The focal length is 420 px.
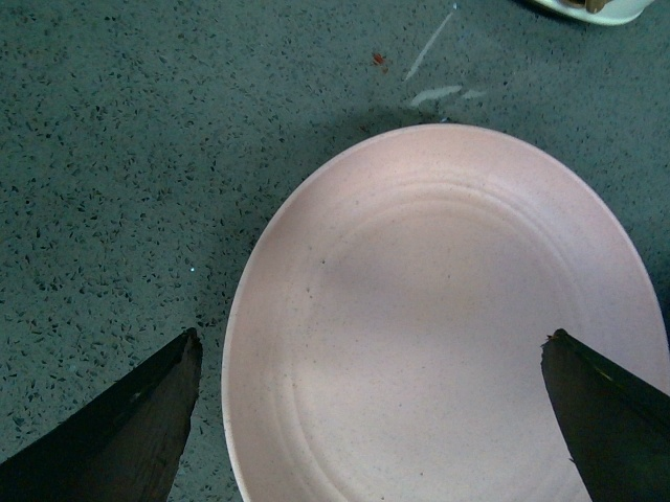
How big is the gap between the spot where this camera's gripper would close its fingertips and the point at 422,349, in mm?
110

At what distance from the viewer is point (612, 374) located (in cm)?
8.2

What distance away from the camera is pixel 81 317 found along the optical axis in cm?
16.8

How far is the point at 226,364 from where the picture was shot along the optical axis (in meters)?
0.151

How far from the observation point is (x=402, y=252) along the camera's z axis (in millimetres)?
212

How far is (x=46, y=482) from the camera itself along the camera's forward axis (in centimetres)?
5.6

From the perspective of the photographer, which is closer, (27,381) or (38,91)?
(27,381)

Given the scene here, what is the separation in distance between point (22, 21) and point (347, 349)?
20.8cm

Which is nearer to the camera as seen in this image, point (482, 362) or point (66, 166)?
point (66, 166)

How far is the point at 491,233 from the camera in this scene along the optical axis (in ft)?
0.752

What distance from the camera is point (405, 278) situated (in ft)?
0.687

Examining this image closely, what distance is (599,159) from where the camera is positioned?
0.264m

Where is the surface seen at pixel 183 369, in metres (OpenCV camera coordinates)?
(-0.032, 0.024, 0.087)

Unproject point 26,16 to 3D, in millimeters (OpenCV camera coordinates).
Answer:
(-139, -109, 187)

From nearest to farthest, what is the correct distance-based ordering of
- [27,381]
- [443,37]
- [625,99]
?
[27,381] → [443,37] → [625,99]

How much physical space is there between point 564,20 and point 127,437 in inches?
13.50

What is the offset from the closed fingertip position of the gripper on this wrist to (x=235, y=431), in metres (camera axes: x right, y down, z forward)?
(-0.045, 0.042, 0.048)

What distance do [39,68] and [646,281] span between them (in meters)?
0.319

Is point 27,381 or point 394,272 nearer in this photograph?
point 27,381

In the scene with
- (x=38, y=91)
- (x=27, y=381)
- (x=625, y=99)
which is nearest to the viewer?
(x=27, y=381)

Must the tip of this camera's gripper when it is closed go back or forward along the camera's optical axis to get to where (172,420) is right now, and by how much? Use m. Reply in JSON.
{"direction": "back", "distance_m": 0.018}

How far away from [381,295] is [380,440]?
67mm

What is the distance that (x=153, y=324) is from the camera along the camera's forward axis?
0.175m

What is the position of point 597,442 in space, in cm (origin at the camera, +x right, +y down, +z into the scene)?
(5.3, 3.8, 8.4)

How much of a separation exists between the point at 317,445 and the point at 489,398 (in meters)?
0.089

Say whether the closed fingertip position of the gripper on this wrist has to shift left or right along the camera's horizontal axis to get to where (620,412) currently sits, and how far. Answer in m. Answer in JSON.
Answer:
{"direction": "right", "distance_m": 0.045}

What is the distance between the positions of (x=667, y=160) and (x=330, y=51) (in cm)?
23.9
